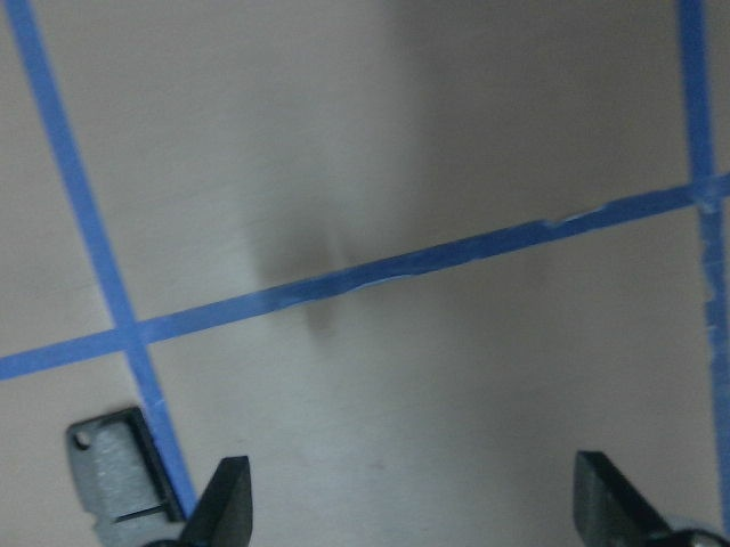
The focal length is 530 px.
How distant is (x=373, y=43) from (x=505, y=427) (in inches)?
6.67

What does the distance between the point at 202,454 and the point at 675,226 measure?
0.224 meters

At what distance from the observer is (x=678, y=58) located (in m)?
0.200

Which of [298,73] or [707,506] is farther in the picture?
[707,506]

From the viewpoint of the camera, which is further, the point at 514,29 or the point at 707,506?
the point at 707,506

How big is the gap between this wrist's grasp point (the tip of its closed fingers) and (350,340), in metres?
0.074

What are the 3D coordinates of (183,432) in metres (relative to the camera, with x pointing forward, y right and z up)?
(0.235, -0.082, -0.070)

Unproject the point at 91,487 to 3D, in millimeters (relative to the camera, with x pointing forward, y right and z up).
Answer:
(236, -124, -95)

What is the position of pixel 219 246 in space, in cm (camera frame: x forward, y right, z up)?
(21.6, -6.1, 1.2)

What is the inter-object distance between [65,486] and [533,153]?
25.2 cm

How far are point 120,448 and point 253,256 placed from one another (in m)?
0.102

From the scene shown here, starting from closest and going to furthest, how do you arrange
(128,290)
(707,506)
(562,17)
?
(562,17) → (128,290) → (707,506)

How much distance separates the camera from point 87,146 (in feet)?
0.679

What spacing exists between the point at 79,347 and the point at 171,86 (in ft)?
0.382

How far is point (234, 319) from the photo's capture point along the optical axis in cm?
22.3

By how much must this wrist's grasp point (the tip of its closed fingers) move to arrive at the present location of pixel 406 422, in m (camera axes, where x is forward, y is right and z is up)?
(0.074, 0.005, -0.007)

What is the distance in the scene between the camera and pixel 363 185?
0.691 ft

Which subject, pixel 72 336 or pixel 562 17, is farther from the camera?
pixel 72 336

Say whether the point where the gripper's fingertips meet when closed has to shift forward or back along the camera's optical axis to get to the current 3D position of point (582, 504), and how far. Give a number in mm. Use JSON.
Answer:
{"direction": "back", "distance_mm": 20}

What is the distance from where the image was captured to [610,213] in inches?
8.38

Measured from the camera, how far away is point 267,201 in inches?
8.35

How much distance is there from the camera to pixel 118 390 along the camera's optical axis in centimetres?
23.0

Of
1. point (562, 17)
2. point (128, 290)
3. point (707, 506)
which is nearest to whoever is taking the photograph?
point (562, 17)

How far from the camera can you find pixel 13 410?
0.764ft

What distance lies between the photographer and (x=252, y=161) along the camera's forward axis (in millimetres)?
208

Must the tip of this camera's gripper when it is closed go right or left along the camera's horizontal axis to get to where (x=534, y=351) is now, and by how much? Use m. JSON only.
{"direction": "right", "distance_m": 0.059}

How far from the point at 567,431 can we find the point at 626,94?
143mm
